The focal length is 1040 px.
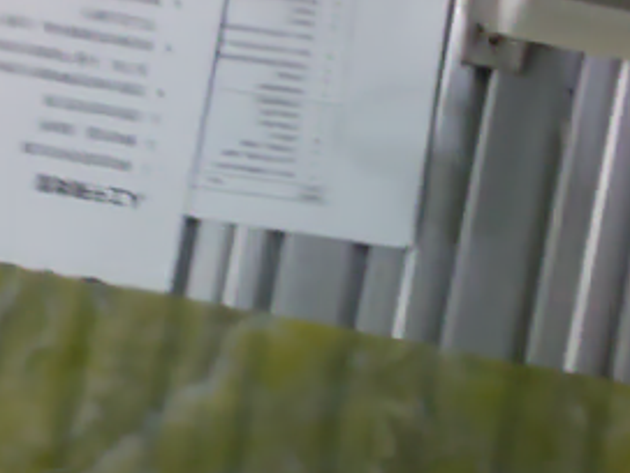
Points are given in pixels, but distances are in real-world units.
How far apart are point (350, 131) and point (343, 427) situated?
0.136 meters

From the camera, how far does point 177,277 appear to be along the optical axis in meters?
0.476

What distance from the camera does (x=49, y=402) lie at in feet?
1.549

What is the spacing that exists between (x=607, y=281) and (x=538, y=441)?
8.0 centimetres

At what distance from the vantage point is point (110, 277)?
18.62 inches

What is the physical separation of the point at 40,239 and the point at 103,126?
5.9 centimetres

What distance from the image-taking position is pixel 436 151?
484mm

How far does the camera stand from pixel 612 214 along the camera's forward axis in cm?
49.0

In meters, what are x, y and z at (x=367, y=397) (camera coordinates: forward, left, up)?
(0.482, -0.024, -0.074)

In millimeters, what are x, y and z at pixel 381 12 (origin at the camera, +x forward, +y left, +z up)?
(480, -30, 102)

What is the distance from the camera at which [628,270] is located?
0.491 m

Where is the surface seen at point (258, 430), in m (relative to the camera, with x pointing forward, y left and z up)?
(0.479, 0.026, -0.089)

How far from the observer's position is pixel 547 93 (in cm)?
48.8

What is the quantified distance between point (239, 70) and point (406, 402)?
170 millimetres

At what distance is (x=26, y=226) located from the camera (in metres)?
0.470

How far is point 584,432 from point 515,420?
0.105ft

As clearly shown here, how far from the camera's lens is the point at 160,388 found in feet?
1.560

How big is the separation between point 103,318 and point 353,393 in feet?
0.392
